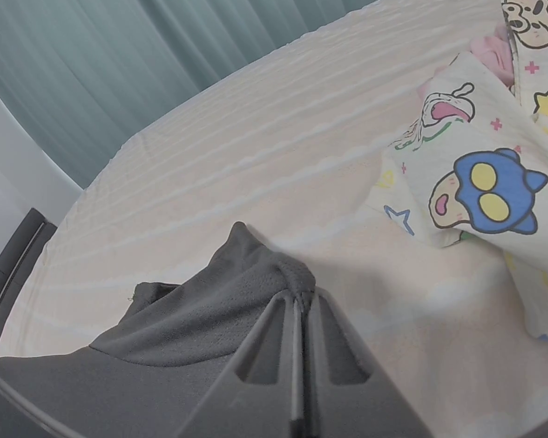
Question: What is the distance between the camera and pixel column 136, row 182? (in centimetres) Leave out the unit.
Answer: 55.7

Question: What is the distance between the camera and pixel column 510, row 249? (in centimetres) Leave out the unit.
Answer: 7.8

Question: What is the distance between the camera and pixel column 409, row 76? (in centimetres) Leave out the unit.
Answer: 24.7

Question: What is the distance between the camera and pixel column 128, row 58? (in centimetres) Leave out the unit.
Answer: 115.4

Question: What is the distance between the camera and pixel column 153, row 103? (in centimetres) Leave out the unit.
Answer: 137.8

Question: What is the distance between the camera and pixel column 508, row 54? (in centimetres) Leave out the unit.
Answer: 8.3

